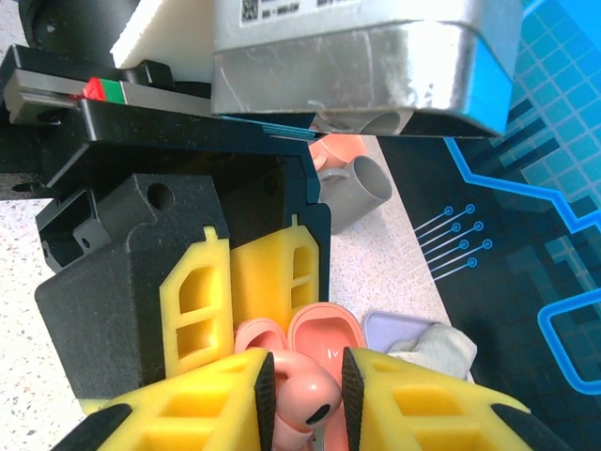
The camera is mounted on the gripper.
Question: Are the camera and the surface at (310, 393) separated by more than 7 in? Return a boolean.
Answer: false

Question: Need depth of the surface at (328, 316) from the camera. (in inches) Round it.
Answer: I'd estimate 4 in.

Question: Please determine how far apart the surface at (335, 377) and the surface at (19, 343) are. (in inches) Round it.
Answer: About 12 in, straight-line.

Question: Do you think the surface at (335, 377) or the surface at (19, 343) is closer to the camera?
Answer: The surface at (335, 377) sits closer.

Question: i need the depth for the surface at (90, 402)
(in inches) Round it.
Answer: Maybe 4 in.

